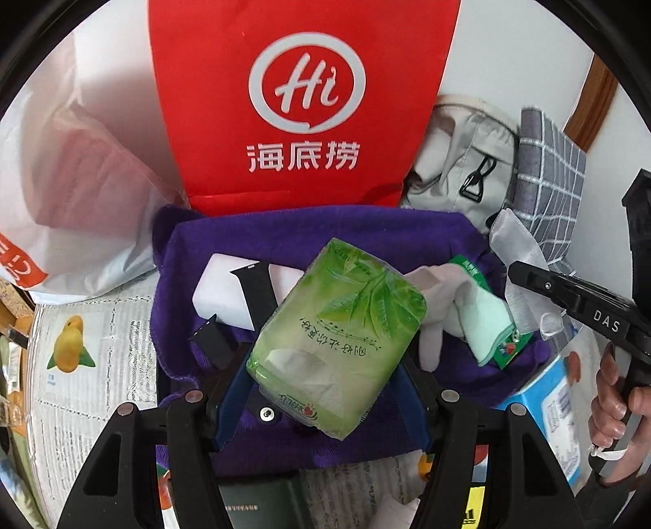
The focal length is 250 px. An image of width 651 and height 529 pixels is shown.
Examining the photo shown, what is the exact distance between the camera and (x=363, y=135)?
0.183 meters

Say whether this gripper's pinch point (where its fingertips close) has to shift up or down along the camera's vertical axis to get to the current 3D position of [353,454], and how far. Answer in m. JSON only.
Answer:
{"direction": "down", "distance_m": 0.075}

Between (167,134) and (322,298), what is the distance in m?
0.181

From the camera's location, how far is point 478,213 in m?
0.263

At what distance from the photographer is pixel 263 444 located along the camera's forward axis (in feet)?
0.461

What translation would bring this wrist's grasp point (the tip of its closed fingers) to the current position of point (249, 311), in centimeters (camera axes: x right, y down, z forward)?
(-5.0, -1.5, 3.8)

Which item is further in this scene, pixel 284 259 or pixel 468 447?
pixel 284 259

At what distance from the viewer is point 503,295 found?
0.219 metres

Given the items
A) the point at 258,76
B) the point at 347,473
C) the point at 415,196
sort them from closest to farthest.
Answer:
the point at 258,76, the point at 347,473, the point at 415,196

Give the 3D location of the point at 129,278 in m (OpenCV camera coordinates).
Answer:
(-0.188, -0.004, 0.193)

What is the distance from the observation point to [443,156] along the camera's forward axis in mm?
235

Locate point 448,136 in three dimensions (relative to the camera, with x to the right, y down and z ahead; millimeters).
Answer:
(140, -162, 216)

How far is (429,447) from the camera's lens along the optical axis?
6.1 cm

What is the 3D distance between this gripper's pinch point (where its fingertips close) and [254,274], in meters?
0.077

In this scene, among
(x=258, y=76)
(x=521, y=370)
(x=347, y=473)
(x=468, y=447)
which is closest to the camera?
(x=468, y=447)

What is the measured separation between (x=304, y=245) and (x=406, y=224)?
11.5cm

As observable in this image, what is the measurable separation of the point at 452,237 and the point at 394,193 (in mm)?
89

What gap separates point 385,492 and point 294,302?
17.2 centimetres

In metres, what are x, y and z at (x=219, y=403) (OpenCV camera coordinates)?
(-0.034, 0.040, 0.071)

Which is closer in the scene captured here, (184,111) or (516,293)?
(184,111)

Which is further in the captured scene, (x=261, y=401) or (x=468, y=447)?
(x=261, y=401)

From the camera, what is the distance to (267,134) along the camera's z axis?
0.169 m

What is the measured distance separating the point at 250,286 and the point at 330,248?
0.081 metres

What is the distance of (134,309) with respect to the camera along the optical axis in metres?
0.192

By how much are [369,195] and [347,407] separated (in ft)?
0.689

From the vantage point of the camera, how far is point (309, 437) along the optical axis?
0.150m

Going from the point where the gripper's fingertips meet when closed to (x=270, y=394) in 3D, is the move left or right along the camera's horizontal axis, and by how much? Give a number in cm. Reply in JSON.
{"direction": "left", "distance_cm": 2.1}
